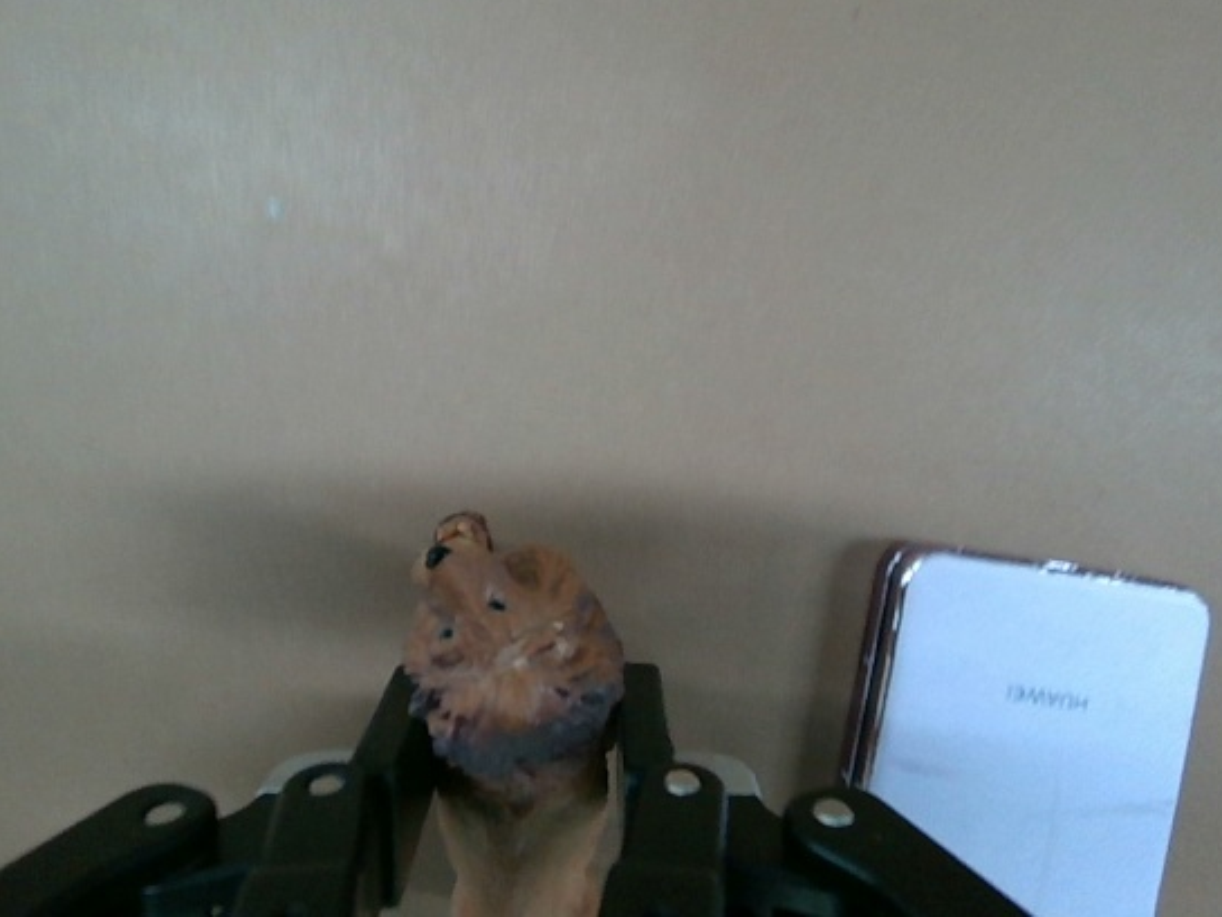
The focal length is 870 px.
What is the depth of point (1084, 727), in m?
0.193
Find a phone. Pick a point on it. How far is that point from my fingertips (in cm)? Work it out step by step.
Where the fingertips would meet: at (524, 717), depth ~ 16.4 cm
Phone: at (1028, 691), depth ~ 19.2 cm
Forward = object depth - fingertip depth = 19.2 - 16.4 = 2.8 cm
Right of the fingertips ~ 11.0 cm
Down from the fingertips ~ 0.5 cm
Total distance = sqrt(forward**2 + right**2 + down**2) = sqrt(2.8**2 + 11.0**2 + 0.5**2) = 11.4 cm
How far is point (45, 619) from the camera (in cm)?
18.3
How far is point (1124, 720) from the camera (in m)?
0.194
